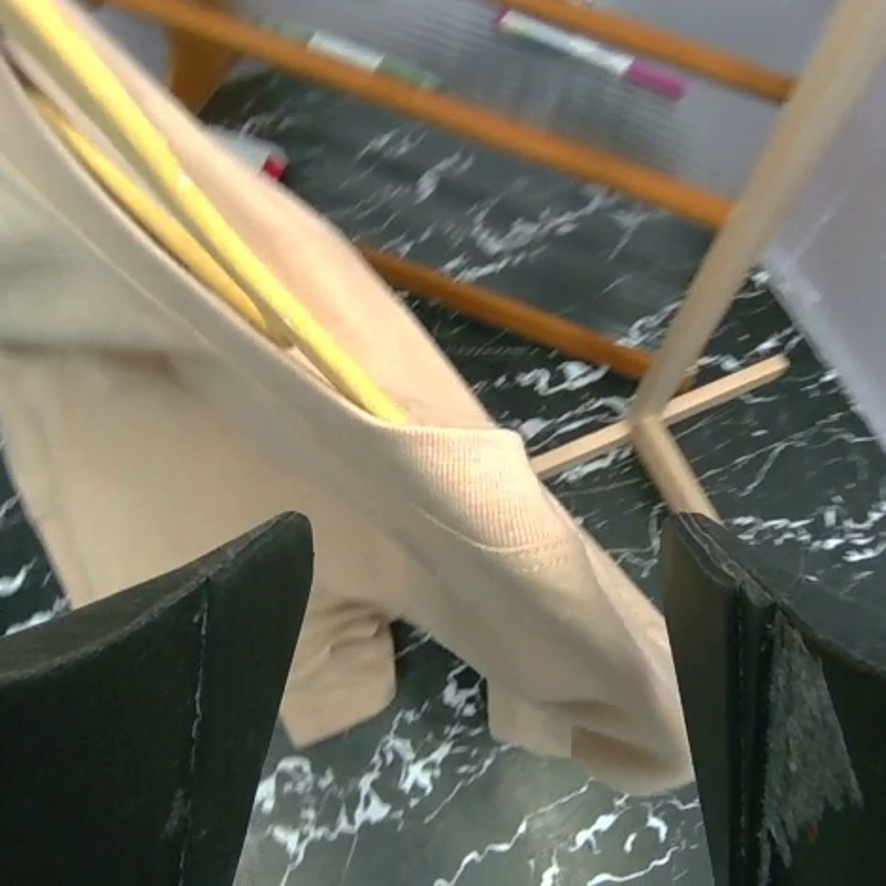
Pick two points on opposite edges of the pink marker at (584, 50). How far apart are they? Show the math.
True span ≈ 13.9 cm
Edge pixels: (498, 15), (685, 91)
Span in the image = √((685 - 498)² + (91 - 15)²) = 202 px
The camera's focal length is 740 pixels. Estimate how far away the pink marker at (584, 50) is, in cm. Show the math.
Depth = focal length · true span / span in the image = 740 · 13.9 / 202 = 50.9 cm
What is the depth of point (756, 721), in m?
0.10
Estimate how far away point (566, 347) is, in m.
0.58
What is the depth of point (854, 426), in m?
0.60
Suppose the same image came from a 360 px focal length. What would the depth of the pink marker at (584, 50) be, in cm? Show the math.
Depth = focal length · true span / span in the image = 360 · 13.9 / 202 = 24.8 cm
